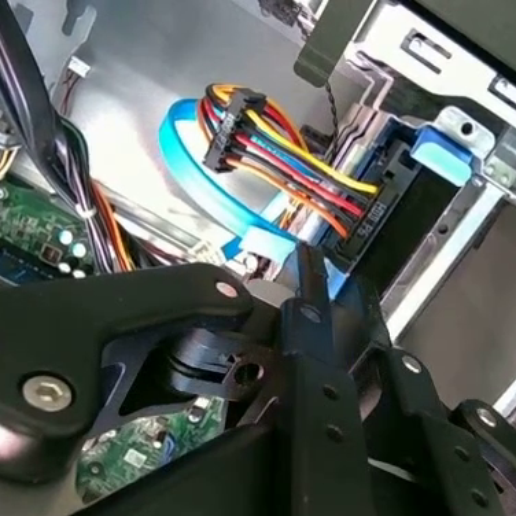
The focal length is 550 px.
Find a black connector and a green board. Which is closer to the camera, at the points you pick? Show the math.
Black connector: pixel (243, 99), depth ≈ 15.4 cm
Green board: pixel (146, 445), depth ≈ 36.3 cm
Compare the depths: 15.4 < 36.3
Answer: black connector
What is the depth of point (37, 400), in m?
0.07
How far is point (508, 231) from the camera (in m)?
0.27
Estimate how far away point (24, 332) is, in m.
0.08
